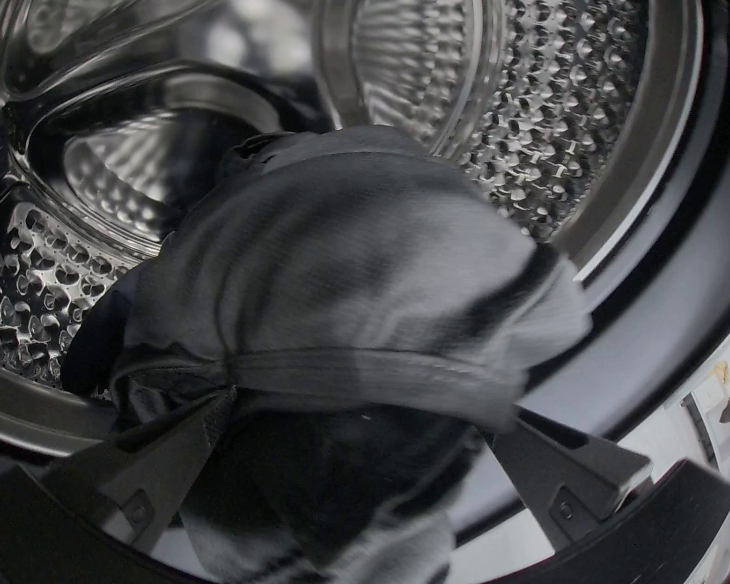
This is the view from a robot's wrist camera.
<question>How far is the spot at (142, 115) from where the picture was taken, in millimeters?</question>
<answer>Depth: 114 millimeters.</answer>
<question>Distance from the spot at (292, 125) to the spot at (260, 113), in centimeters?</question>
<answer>2.8 centimeters</answer>
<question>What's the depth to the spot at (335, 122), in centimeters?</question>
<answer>It's 17.2 centimeters away.</answer>
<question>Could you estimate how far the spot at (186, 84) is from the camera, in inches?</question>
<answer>Somewhere near 4.3 inches.</answer>
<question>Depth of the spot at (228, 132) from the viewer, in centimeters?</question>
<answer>Looks like 15.4 centimeters.</answer>
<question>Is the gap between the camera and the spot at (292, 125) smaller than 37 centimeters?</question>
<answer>yes</answer>
